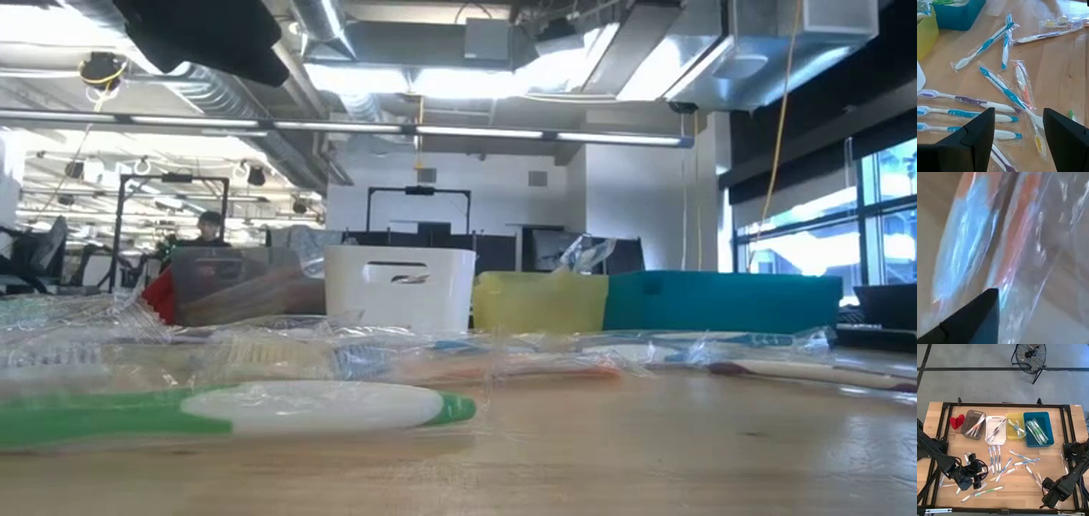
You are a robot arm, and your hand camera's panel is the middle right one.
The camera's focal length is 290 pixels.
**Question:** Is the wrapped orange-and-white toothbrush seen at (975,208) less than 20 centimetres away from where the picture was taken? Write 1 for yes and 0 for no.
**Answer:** 1

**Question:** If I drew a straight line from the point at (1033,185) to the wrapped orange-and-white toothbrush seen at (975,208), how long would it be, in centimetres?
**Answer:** About 2.2 centimetres, straight-line.

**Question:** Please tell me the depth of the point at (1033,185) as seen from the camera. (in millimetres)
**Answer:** Close to 100 millimetres.

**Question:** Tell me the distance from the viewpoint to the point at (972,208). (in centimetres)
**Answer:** It's roughly 10.6 centimetres from the lens.

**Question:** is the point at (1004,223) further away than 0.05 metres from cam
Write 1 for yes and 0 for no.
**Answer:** 1

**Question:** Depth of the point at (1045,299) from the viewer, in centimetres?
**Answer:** I'd estimate 13.4 centimetres.

